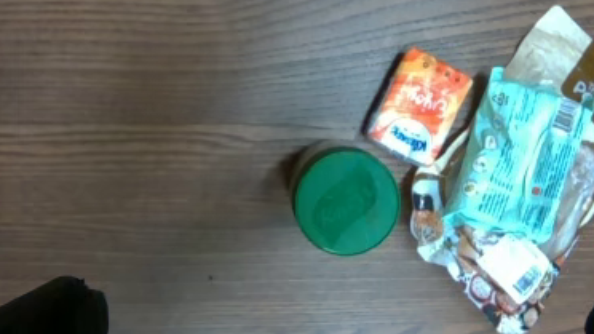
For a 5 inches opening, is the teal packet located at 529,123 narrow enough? Yes.
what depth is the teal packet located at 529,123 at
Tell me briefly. Close to 15 inches.
